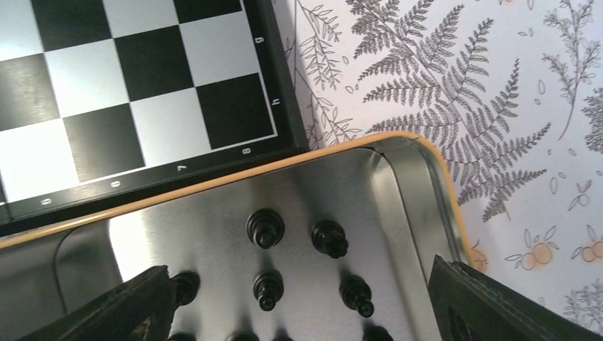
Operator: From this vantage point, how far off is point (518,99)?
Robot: 0.180 metres
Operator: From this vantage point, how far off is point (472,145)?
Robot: 0.177 metres
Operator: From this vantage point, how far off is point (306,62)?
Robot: 0.169 metres
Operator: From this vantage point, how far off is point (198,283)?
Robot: 0.157 metres
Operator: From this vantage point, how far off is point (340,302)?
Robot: 0.164 metres
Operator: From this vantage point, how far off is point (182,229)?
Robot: 0.157 metres
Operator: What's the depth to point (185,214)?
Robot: 0.157 metres
